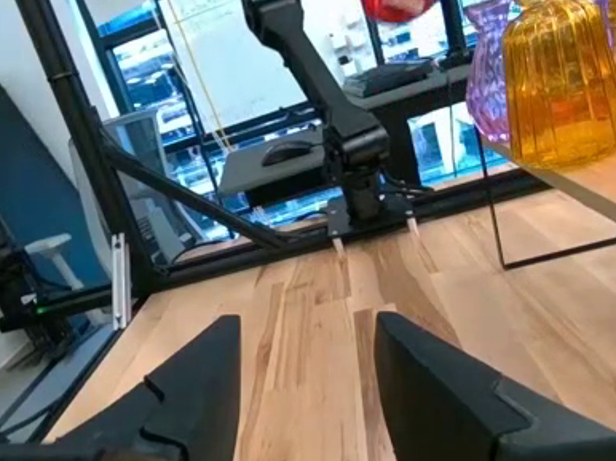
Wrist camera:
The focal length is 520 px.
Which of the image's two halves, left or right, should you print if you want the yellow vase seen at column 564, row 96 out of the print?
left
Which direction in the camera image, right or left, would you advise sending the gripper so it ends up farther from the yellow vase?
left
